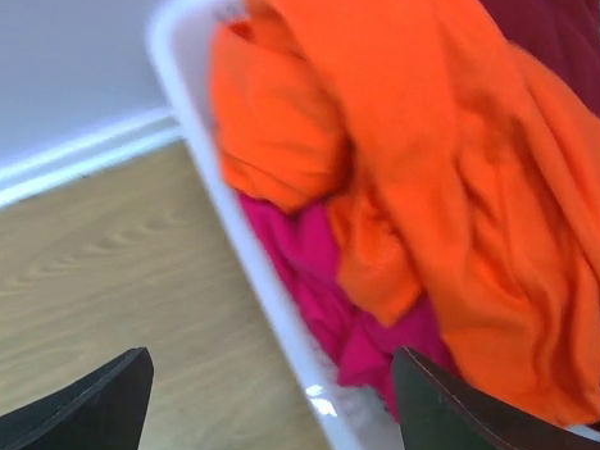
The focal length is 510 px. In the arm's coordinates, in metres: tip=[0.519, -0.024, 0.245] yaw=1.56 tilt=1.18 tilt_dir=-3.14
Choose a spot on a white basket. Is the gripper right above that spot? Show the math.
White basket: at (360, 432)
Going straight down, the gripper lands at: (294, 414)
Offset right in the picture: about 0.038 m
Offset up in the picture: about -0.016 m
Picture right, in the arm's axes = (cos(yaw), sin(yaw)) = (cos(1.56), sin(1.56)) = (0.011, 1.000)
Picture up, in the arm's axes = (-sin(yaw), cos(yaw)) = (-1.000, 0.011)
Move = offset right * picture right + offset up * picture up = 0.038 * (0.011, 1.000) + (-0.016) * (-1.000, 0.011) = (0.016, 0.038) m
Goal = tip + move = (0.519, -0.024) + (0.016, 0.038) = (0.535, 0.014) m
Length of the move = sqrt(0.016^2 + 0.038^2) = 0.041 m
Lined up (within 0.02 m)? 0.041 >= 0.02, so no
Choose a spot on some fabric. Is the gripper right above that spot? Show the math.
Fabric: at (483, 195)
Going straight down, the gripper lands at: (294, 414)
Offset right in the picture: about 0.092 m
Offset up in the picture: about 0.083 m
Picture right, in the arm's axes = (cos(yaw), sin(yaw)) = (cos(1.56), sin(1.56)) = (0.011, 1.000)
Picture up, in the arm's axes = (-sin(yaw), cos(yaw)) = (-1.000, 0.011)
Move = offset right * picture right + offset up * picture up = 0.092 * (0.011, 1.000) + 0.083 * (-1.000, 0.011) = (-0.082, 0.093) m
Goal = tip + move = (0.519, -0.024) + (-0.082, 0.093) = (0.437, 0.069) m
Length of the move = sqrt((-0.082)^2 + 0.093^2) = 0.124 m
Lined up (within 0.02 m)? 0.124 >= 0.02, so no
